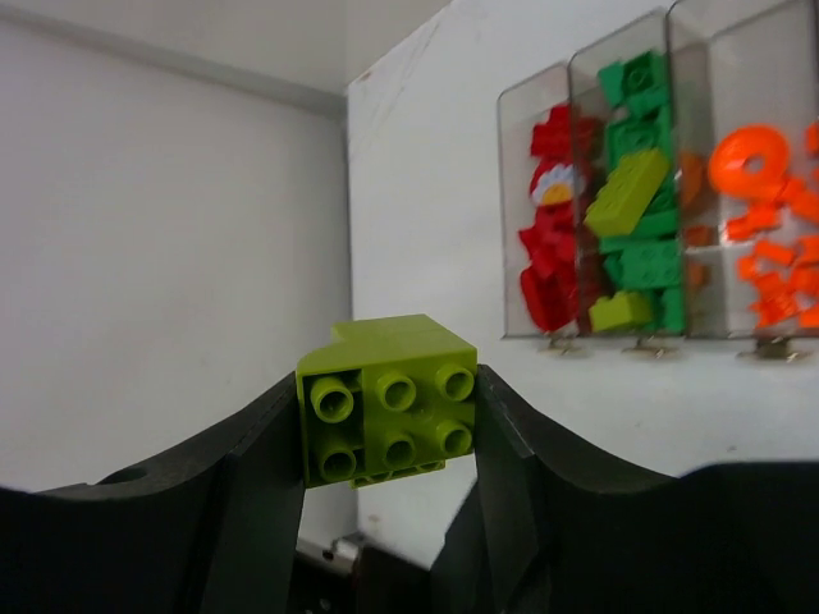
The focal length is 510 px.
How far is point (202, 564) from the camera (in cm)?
6.5
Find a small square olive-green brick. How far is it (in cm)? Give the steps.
Pixel: (618, 207)
Endpoints: (600, 237), (654, 149)
Size in pixels = sqrt((654 - 600)**2 + (237 - 149)**2) = 103 px
Real size ~ 7.1 cm
Depth = focal length * real size / size in pixels = 510 * 7.1 / 103 = 35.2 cm
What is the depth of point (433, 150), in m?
0.625
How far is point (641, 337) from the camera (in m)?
0.371
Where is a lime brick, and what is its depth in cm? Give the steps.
Pixel: (627, 310)
Endpoints: (589, 314), (650, 306)
Size in pixels = sqrt((650 - 589)**2 + (314 - 306)**2) = 62 px
Real size ~ 4.3 cm
Depth = focal length * real size / size in pixels = 510 * 4.3 / 62 = 35.4 cm
